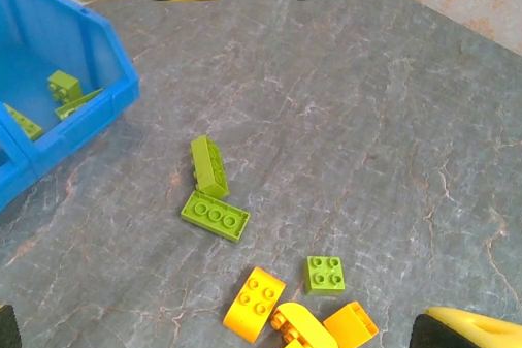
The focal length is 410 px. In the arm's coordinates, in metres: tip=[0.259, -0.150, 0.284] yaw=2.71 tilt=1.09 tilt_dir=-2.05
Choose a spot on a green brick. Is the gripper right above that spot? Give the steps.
Green brick: pixel (206, 212)
Spot straight below the gripper: below the image
Offset right in the image ≈ 0.015 m
Offset up in the image ≈ 0.189 m
Image right, in the arm's axes = (cos(yaw), sin(yaw)) = (cos(2.71), sin(2.71)) = (-0.908, 0.418)
Image up, in the arm's axes = (-sin(yaw), cos(yaw)) = (-0.418, -0.908)
Move = offset right * image right + offset up * image up = 0.015 * (-0.908, 0.418) + 0.189 * (-0.418, -0.908) = (-0.093, -0.165) m
Goal = tip + move = (0.259, -0.150) + (-0.093, -0.165) = (0.166, -0.315) m
Length of the move = sqrt((-0.093)^2 + (-0.165)^2) = 0.189 m
Lined up (within 0.02 m)? 0.189 >= 0.02, so no
